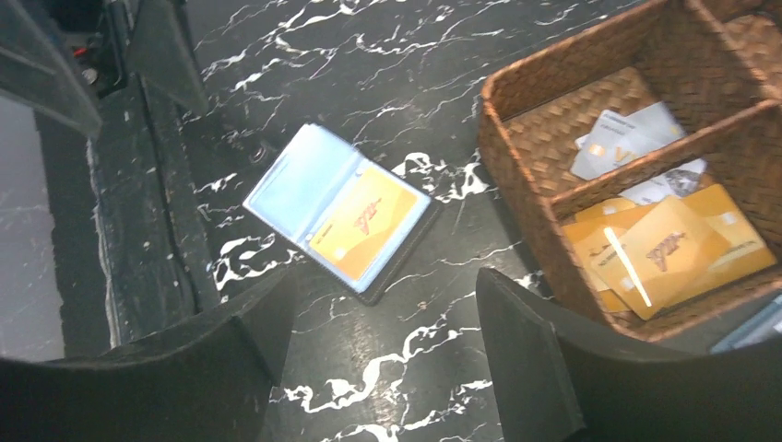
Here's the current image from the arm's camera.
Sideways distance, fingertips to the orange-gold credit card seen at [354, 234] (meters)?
left by 0.027
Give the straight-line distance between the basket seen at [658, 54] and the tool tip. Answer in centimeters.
30.0
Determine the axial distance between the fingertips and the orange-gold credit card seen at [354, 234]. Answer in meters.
0.126
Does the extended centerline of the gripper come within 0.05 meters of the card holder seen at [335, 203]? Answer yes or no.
no
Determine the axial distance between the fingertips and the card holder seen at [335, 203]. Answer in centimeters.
15.3
